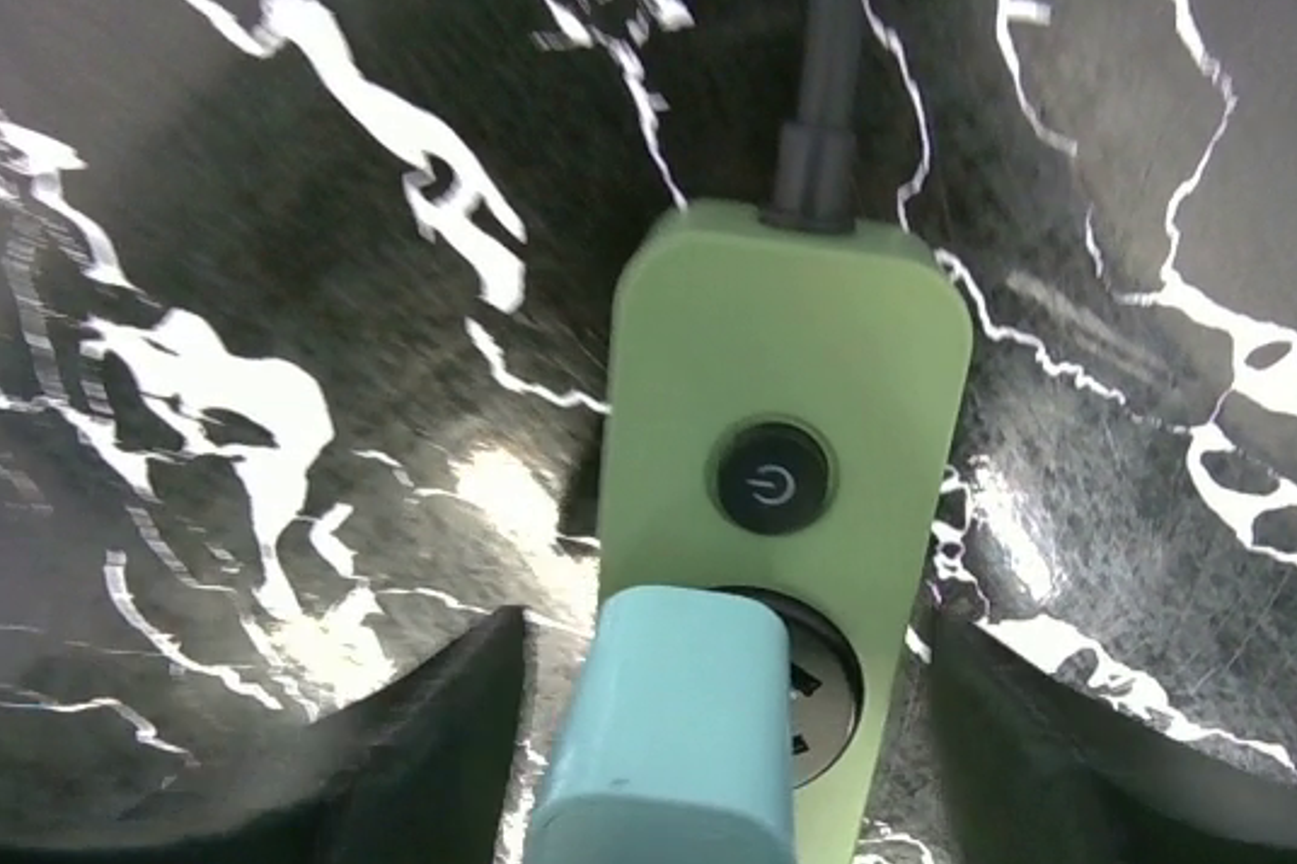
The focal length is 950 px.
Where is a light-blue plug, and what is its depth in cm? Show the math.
Pixel: (659, 855)
Edge pixels: (528, 826), (793, 849)
Span in the image = √((793 - 528)² + (849 - 826)²) = 266 px
Physical span ≈ 2.6 cm
Depth = focal length × physical span / span in the image = 950 × 2.6 / 266 = 9.3 cm
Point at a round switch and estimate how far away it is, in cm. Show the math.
Pixel: (770, 473)
Edge pixels: (717, 477), (828, 477)
Span in the image = 828 - 717 = 111 px
Physical span ≈ 1.5 cm
Depth = focal length × physical span / span in the image = 950 × 1.5 / 111 = 12.8 cm
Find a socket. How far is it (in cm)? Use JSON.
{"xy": [787, 366], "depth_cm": 12.1}
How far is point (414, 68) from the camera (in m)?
0.14
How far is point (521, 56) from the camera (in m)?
0.14
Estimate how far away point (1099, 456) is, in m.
0.15
